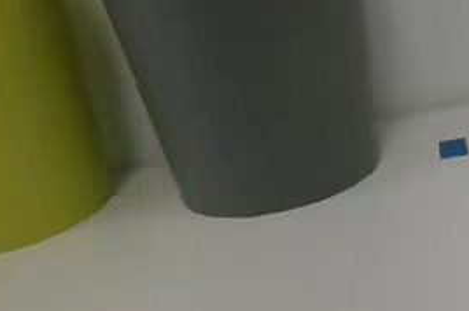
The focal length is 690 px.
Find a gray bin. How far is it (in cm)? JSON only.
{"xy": [238, 11], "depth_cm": 42.2}
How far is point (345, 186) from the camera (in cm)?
48.3
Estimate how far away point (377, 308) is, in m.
0.334
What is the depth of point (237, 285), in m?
0.397
